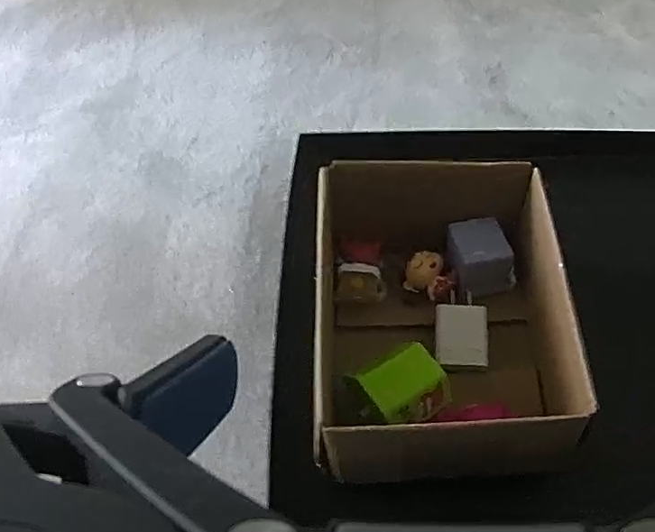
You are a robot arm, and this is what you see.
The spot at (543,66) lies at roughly 67.4 cm from the camera.
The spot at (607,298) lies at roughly 46.9 cm from the camera.
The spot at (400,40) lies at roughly 71.9 cm from the camera.
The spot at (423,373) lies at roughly 38.7 cm from the camera.
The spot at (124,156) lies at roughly 60.7 cm from the camera.
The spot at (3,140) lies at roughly 64.1 cm from the camera.
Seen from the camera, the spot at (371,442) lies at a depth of 34.0 cm.
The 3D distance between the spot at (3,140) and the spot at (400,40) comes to 45.0 cm.
